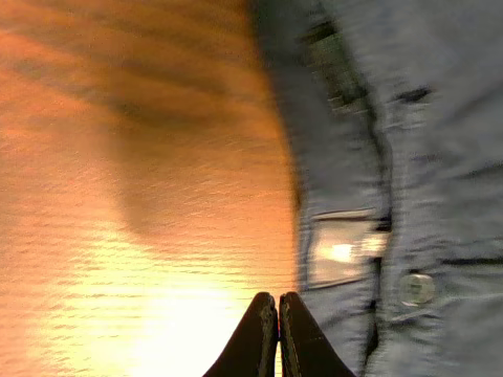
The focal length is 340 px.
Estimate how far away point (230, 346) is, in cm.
6.4
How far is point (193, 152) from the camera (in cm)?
15.3
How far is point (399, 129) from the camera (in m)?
0.183
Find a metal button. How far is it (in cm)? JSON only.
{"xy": [416, 284], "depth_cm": 19.9}
